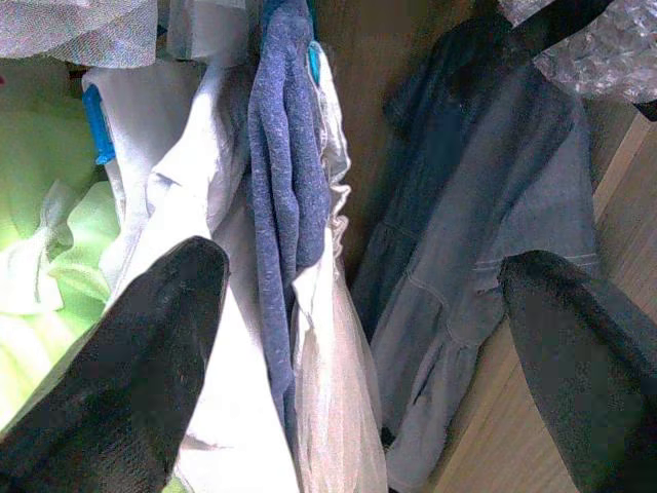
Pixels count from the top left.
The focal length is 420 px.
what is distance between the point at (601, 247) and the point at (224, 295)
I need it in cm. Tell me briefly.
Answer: The Euclidean distance from the point at (601, 247) to the point at (224, 295) measures 28.9 cm.
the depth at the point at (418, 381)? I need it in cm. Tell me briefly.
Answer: The estimated depth of the point at (418, 381) from the camera is 43.5 cm.
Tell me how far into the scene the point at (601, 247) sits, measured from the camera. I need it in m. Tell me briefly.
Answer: In camera coordinates, the point at (601, 247) has a depth of 0.293 m.
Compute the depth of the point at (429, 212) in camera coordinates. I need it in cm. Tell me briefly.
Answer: From the viewpoint of this photo, the point at (429, 212) is 41.4 cm away.
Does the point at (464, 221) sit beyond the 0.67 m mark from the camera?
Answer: no
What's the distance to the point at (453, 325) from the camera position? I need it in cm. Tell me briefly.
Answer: The estimated depth of the point at (453, 325) from the camera is 39.6 cm.
